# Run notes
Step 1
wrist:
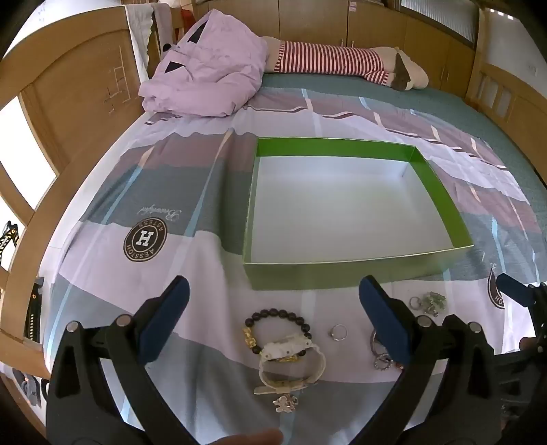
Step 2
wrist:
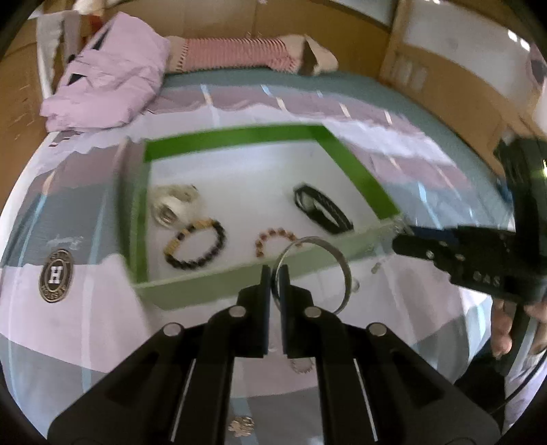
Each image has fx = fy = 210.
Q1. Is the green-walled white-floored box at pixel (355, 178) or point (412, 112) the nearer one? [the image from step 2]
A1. The green-walled white-floored box at pixel (355, 178).

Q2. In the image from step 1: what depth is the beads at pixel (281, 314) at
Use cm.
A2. About 21.4 cm.

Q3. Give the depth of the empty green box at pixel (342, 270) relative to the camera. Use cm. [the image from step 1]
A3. About 19.1 cm.

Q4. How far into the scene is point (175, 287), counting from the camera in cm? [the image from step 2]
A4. About 14.4 cm.

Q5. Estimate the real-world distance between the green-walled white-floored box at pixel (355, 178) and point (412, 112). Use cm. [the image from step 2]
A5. About 97.5 cm.

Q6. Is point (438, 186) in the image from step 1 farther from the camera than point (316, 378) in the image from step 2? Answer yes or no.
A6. Yes.

